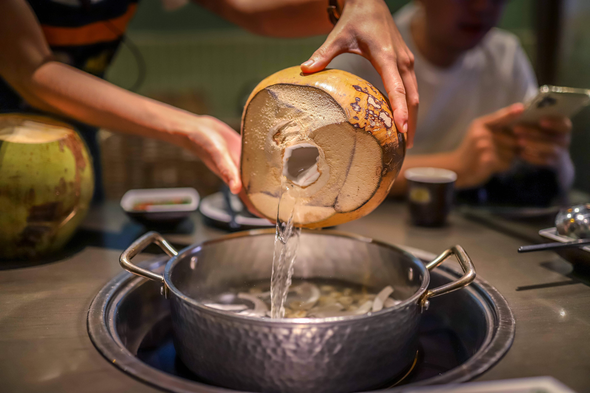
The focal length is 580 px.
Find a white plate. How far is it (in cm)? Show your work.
Location: (160, 195)
Opposite edges: (121, 200), (199, 198)
Span in pixels = sqrt((199 - 121)^2 + (200 - 198)^2) = 78 px
Real span ≈ 11.7 cm
Distance from the camera = focal length * real span / span in pixels = 580 * 11.7 / 78 = 87.0 cm
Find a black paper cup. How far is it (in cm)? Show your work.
Location: (430, 195)
Opposite edges: (428, 225), (431, 168)
Span in pixels = sqrt((431 - 428)^2 + (225 - 168)^2) = 57 px
Real span ≈ 8.0 cm
Distance from the camera = focal length * real span / span in pixels = 580 * 8.0 / 57 = 81.4 cm
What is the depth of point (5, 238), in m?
0.660
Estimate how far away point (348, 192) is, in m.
0.588
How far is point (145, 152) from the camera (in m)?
1.313
